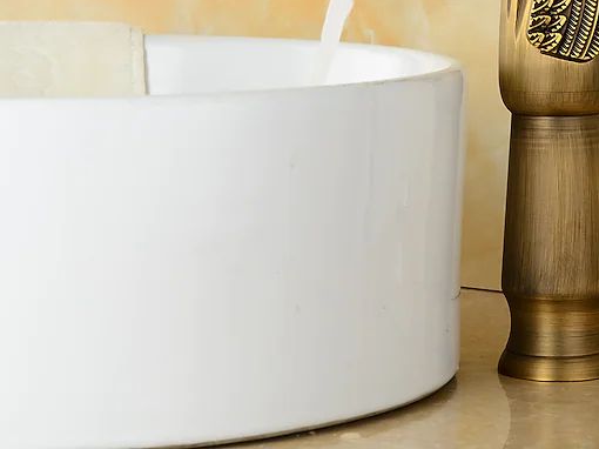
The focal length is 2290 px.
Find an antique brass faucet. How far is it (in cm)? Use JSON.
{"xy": [538, 54], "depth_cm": 118.0}
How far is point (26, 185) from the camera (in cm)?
104.2
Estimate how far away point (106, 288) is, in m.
1.055
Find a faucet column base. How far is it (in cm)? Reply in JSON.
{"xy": [557, 250], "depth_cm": 119.3}
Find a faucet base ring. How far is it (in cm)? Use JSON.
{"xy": [558, 367], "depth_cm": 120.2}
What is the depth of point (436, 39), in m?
1.477
